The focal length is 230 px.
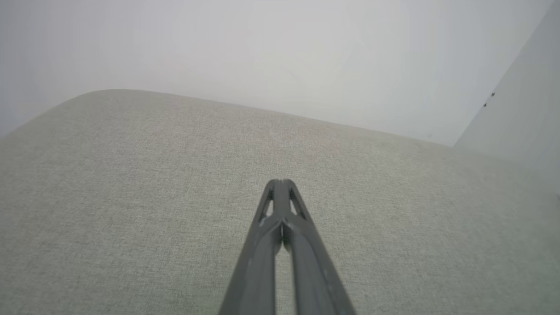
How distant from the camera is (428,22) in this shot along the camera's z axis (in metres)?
0.55

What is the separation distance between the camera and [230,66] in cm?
59.1

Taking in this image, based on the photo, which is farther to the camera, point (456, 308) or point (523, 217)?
point (523, 217)

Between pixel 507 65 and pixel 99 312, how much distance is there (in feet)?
3.29

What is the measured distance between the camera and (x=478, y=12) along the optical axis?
541 mm

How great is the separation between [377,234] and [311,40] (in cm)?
49.8

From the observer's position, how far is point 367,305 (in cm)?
19.2

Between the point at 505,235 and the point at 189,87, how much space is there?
27.53 inches

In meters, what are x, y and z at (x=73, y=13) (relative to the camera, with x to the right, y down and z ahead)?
(-0.485, -0.339, 0.498)

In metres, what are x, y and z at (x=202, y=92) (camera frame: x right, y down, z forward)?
(-0.216, -0.181, 0.623)

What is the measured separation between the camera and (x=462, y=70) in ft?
2.06

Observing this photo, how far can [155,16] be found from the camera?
1.696 feet

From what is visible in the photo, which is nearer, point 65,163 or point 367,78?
point 65,163

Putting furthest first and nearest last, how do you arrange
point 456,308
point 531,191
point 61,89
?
point 61,89, point 531,191, point 456,308

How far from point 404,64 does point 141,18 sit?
68.5 centimetres

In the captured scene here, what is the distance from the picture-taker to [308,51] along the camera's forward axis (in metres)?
0.58

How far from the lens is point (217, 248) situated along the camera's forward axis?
0.666 feet

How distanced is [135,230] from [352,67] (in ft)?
2.00

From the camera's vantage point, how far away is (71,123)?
32.3 centimetres

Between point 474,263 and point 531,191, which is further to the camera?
point 531,191

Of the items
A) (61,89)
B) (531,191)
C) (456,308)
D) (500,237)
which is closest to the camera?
(456,308)

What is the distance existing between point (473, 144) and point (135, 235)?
963 mm

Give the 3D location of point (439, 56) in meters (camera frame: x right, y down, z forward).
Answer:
(0.442, -0.279, 0.603)
